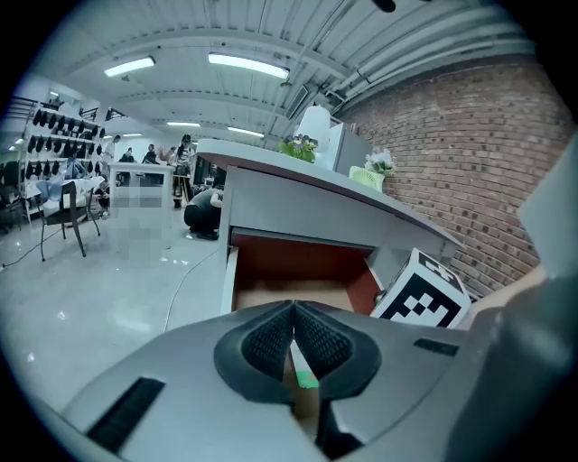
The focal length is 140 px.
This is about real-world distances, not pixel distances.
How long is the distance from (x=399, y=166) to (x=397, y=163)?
0.040m

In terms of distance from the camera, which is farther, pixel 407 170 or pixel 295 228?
pixel 407 170

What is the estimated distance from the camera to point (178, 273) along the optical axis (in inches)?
33.04

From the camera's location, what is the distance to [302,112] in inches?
88.71

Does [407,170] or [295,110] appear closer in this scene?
[407,170]

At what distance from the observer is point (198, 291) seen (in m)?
0.763

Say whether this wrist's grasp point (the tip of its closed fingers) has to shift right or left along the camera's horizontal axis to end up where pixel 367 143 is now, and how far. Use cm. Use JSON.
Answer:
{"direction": "right", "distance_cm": 77.8}

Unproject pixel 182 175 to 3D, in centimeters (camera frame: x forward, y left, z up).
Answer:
(201.7, 199.7, 104.0)

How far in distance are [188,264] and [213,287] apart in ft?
1.184

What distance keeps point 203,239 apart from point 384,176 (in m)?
1.775

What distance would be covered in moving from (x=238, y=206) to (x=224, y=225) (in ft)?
0.114

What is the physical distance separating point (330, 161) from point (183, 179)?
2.546 m

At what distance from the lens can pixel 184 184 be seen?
6.995 ft

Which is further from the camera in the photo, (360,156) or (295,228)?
(360,156)

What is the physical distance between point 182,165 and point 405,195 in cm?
336.1

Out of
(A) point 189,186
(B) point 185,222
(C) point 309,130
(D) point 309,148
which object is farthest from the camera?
(A) point 189,186

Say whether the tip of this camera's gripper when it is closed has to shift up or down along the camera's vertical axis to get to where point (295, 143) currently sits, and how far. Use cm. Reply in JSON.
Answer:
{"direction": "up", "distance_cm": 29.9}

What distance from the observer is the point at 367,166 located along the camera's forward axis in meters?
0.620

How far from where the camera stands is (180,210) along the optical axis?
2.273 meters

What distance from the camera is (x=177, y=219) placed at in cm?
181.2

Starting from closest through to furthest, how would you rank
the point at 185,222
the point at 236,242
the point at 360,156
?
the point at 236,242, the point at 360,156, the point at 185,222

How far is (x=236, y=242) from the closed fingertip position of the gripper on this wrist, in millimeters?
139

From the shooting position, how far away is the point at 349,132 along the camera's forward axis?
1.077m

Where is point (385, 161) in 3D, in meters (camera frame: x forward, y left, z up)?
(0.544, -0.453, 0.345)

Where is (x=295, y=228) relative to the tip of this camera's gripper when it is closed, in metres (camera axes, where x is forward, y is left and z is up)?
(0.098, 0.002, 0.058)

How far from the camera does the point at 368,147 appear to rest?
119.7 cm

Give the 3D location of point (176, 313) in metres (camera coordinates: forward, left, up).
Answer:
(0.565, 0.648, -0.461)
